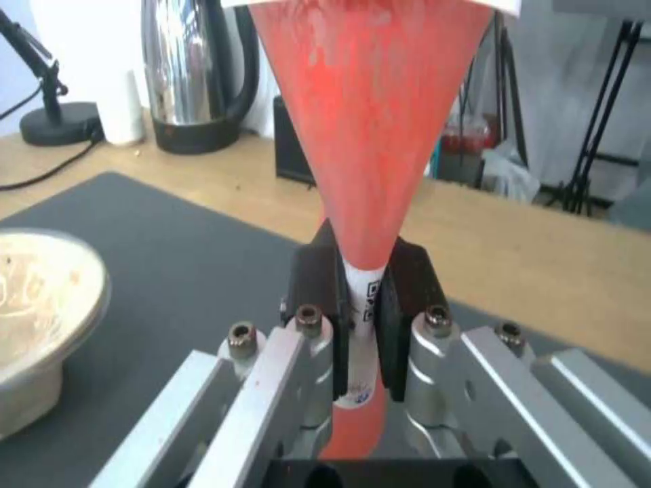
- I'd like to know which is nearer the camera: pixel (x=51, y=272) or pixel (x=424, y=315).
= pixel (x=424, y=315)
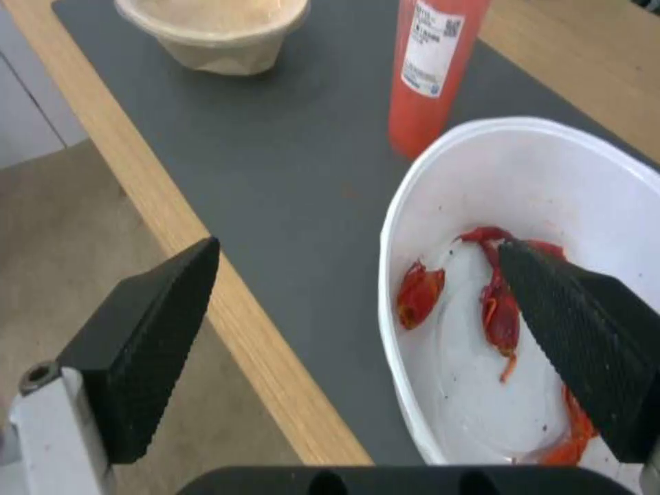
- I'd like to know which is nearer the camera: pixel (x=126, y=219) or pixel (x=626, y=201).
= pixel (x=626, y=201)
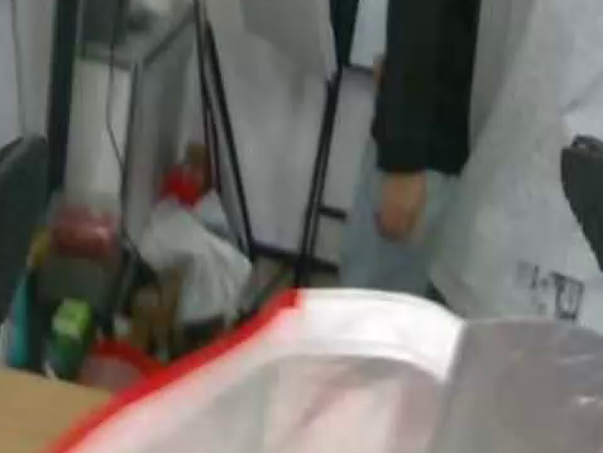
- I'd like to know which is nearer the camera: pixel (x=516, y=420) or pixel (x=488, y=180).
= pixel (x=516, y=420)
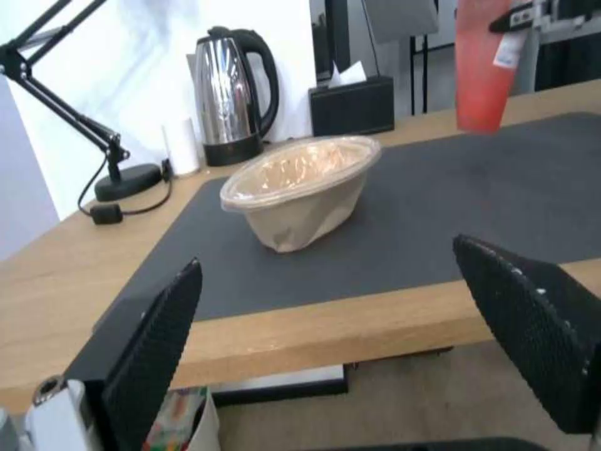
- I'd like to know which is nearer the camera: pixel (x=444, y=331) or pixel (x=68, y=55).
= pixel (x=444, y=331)
